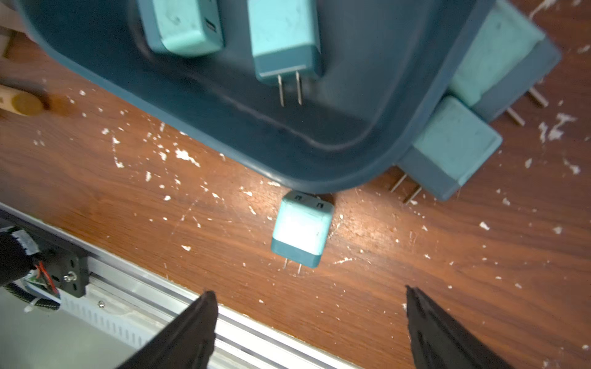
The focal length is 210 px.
The lateral move that lines the hand up with the teal plug at x=304, y=217 is 0.2 cm to the left.
Along the gripper's pointing direction, the teal plug at x=304, y=217 lies ahead of the fingertips by 6.2 cm.
From the hand camera's perspective, the teal plug at x=304, y=217 is offset from the gripper centerline by 0.2 cm up.
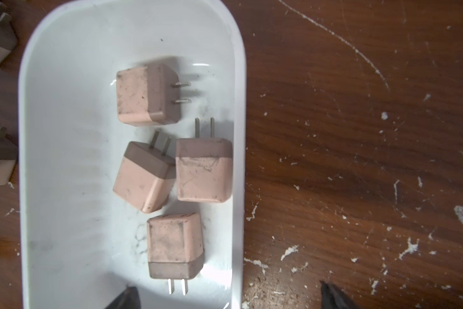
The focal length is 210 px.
The lateral move that lines the hand up with the white tub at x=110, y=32 is 8.8 cm to the left.
Along the gripper's pointing direction, the white tub lies ahead of the fingertips by 12.9 cm.
From the hand camera's perspective, the white tub is offset from the gripper centerline by 10.7 cm up.
